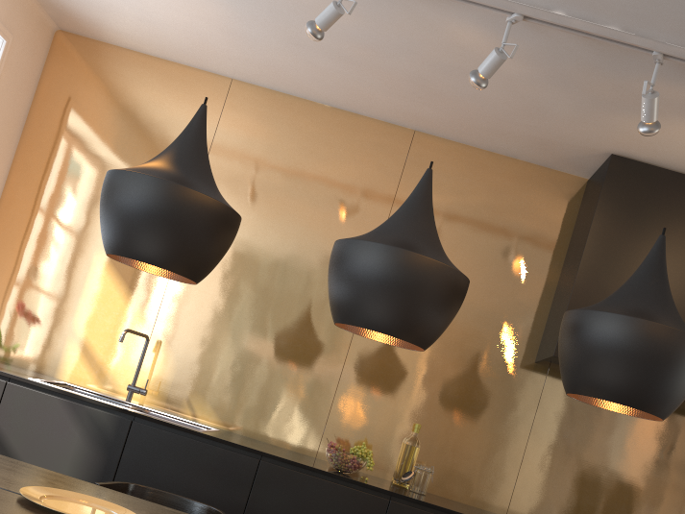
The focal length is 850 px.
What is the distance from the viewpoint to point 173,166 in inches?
96.6

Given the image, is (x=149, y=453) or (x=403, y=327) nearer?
(x=403, y=327)

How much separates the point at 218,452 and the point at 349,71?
6.47 feet

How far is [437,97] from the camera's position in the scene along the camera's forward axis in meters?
4.32

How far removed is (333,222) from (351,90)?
27.8 inches

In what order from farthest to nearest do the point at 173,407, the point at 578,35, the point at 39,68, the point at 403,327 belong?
the point at 39,68
the point at 173,407
the point at 578,35
the point at 403,327

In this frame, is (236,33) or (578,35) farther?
(236,33)

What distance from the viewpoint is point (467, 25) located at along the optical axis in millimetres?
3528

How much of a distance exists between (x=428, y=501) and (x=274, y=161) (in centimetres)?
210

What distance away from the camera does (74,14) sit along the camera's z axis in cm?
475

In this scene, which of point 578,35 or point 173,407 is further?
point 173,407

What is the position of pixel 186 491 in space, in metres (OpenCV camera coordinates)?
(-0.72, 1.08, 3.84)

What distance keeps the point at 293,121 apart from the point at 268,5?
1.05 m

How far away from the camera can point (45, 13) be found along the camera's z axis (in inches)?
191

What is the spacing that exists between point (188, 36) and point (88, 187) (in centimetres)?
102

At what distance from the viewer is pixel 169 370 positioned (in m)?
4.65

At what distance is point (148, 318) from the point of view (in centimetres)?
471

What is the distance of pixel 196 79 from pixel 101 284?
4.20ft

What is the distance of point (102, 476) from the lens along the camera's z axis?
3.86 meters

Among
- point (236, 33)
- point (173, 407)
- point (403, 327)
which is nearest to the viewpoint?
point (403, 327)

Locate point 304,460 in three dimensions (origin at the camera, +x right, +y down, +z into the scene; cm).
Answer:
(-19, 99, 408)

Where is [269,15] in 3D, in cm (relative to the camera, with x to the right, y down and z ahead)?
(-33, -108, 401)

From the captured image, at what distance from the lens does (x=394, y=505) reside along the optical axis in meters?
3.79
